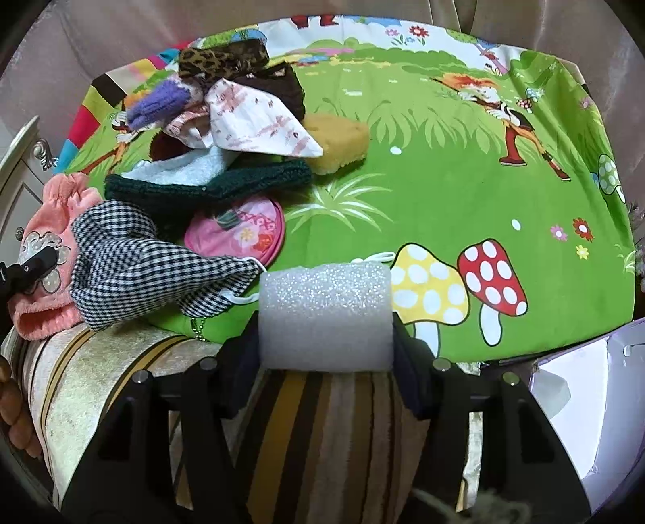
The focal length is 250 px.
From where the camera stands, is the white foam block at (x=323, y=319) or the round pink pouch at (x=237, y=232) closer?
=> white foam block
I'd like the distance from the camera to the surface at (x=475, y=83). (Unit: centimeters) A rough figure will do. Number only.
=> 28
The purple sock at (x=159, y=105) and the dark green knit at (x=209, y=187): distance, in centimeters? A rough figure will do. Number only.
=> 9
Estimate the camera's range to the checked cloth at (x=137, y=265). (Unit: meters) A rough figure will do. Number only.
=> 0.10
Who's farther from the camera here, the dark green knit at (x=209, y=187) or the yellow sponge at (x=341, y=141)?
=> yellow sponge
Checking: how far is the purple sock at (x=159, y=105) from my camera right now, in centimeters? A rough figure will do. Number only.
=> 13
